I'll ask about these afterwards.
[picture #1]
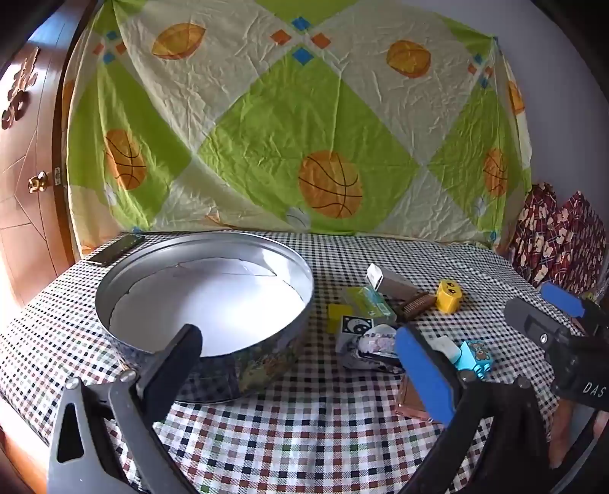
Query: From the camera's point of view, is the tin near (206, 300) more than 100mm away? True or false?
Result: true
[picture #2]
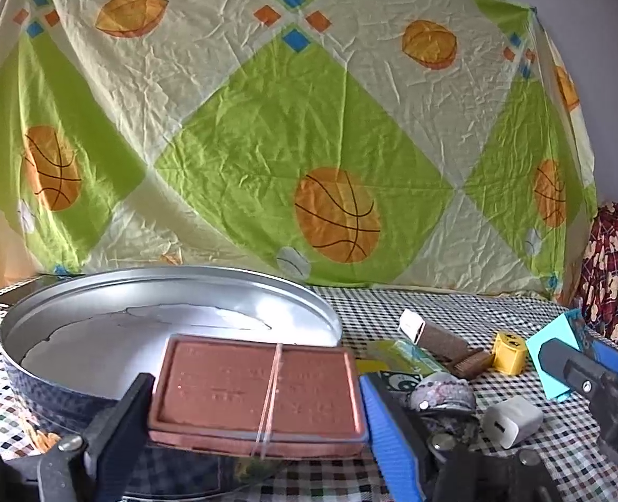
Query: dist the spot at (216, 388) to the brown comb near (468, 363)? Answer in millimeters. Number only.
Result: 288
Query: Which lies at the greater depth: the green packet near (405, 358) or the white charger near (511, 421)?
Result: green packet
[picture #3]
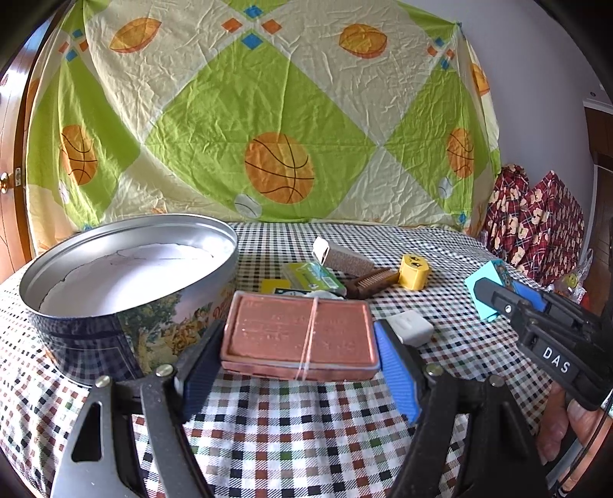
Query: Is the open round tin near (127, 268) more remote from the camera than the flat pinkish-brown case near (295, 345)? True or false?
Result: true
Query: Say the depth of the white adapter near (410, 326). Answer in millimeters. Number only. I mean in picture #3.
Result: 188
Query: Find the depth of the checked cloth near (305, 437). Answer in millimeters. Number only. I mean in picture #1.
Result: 146
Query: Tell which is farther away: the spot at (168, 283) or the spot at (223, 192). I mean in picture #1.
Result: spot at (223, 192)
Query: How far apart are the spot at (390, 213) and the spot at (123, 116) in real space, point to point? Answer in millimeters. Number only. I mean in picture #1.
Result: 720
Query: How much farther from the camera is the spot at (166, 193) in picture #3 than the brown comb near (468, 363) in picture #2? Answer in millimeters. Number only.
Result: 158
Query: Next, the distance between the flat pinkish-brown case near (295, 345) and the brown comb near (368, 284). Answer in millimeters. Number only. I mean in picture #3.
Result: 198
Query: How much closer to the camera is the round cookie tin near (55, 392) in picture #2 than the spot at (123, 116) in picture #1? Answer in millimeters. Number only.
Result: 263
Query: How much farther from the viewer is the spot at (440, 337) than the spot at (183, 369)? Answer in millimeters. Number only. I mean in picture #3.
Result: 128
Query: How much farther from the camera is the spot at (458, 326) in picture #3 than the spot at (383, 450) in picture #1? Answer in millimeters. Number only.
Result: 83
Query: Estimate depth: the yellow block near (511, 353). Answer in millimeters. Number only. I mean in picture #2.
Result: 297
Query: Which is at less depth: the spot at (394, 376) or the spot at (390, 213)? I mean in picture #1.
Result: spot at (394, 376)
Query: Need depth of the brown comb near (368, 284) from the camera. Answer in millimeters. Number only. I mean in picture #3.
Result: 278
